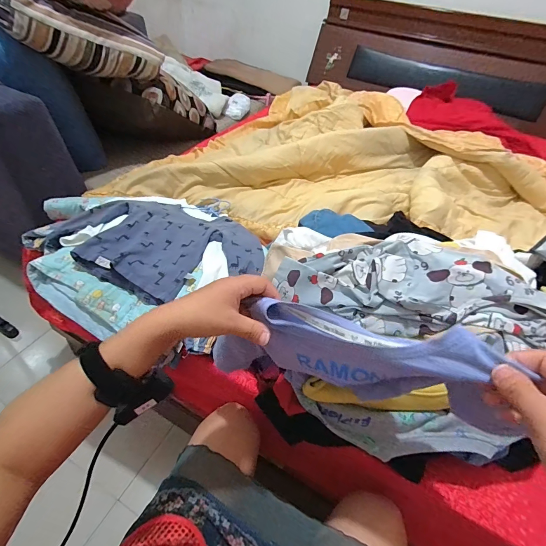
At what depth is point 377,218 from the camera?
989 millimetres

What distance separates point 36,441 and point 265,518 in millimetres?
359

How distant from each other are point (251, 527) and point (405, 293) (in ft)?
1.37

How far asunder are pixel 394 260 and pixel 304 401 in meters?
0.27

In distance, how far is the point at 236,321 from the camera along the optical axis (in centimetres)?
35.2

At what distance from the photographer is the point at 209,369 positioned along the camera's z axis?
2.042ft

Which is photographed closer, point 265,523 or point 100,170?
point 265,523

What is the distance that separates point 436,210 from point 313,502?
0.85 m

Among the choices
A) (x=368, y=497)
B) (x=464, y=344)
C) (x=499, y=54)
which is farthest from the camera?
(x=499, y=54)

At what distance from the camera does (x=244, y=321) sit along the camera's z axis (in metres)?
0.35

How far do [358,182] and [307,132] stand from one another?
1.048 ft

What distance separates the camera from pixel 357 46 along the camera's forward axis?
212.1cm

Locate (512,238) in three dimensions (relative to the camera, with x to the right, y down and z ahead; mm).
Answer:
(770, -114, 1115)

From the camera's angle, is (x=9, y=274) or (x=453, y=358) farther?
(x=9, y=274)

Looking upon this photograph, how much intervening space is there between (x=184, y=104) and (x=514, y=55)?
5.912 ft

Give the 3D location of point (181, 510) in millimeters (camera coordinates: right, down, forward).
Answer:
(-135, 350, 464)

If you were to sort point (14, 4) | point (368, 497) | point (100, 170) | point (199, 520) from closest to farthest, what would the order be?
point (199, 520) → point (368, 497) → point (14, 4) → point (100, 170)

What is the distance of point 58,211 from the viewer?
829mm

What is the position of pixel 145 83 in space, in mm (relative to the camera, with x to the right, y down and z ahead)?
(-473, -701, 1169)

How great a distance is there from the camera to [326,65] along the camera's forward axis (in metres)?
2.17

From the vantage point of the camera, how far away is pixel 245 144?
4.513ft

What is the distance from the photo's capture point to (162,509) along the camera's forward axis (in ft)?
1.54

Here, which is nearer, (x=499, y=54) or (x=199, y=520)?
(x=199, y=520)
